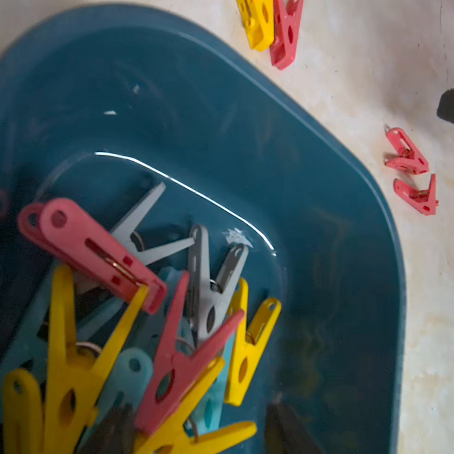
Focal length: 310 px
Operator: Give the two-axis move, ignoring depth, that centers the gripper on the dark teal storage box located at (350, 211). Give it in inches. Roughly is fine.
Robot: right by 3 and up by 1
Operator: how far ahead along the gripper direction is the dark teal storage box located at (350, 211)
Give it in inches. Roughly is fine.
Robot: 3
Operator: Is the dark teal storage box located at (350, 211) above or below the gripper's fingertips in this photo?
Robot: above
